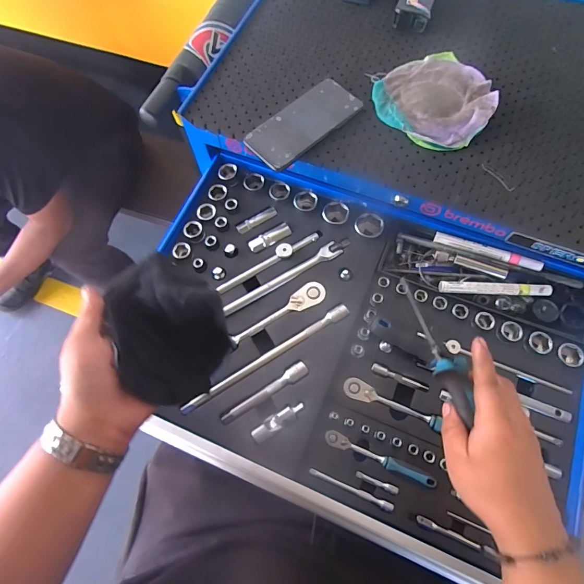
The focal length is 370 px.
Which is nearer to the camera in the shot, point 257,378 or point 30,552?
point 30,552

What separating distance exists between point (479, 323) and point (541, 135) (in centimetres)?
26.7

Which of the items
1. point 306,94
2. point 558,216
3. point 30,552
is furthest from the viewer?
point 306,94

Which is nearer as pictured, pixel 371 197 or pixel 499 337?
pixel 499 337

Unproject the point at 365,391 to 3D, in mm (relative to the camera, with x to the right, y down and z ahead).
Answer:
(92, 125, 461)

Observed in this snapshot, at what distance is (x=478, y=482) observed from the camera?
31.1cm

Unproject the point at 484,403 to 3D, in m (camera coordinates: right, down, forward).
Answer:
(0.172, 0.100, 0.328)

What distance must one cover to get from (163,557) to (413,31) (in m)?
0.782

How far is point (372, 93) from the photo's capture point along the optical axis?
1.716 ft

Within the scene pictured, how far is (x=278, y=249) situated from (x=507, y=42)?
47.0cm

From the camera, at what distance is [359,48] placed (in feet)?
1.836

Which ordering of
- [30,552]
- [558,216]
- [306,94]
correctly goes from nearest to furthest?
[30,552] → [558,216] → [306,94]

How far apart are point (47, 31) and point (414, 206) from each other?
134.2cm

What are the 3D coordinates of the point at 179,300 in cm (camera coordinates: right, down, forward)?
(-10.3, 0.8, 33.5)

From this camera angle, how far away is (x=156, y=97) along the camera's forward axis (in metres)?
0.575

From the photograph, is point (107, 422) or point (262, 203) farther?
point (262, 203)

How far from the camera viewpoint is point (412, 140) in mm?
493

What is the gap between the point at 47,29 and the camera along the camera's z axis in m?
1.141

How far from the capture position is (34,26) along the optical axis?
44.66 inches

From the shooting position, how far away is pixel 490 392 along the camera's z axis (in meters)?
0.329

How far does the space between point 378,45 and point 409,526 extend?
651 millimetres

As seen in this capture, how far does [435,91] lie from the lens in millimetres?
499

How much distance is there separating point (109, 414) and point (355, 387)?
279 millimetres
